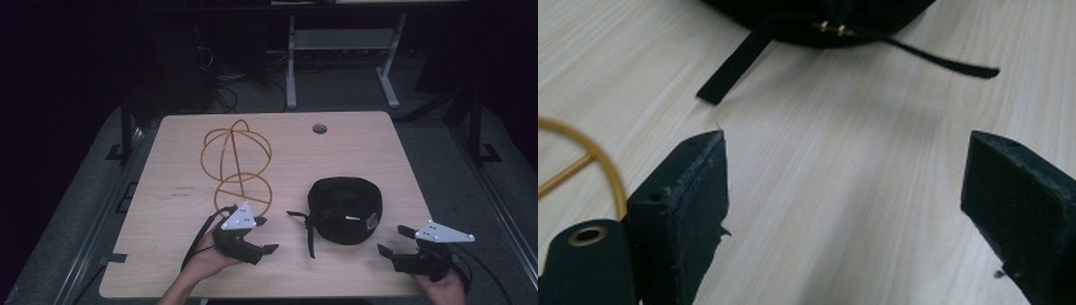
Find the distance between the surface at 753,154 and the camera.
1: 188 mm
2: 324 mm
1
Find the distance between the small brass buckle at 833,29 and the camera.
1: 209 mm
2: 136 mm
1
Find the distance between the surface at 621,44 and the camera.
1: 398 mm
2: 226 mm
2
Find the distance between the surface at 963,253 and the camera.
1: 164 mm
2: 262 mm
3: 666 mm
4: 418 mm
1
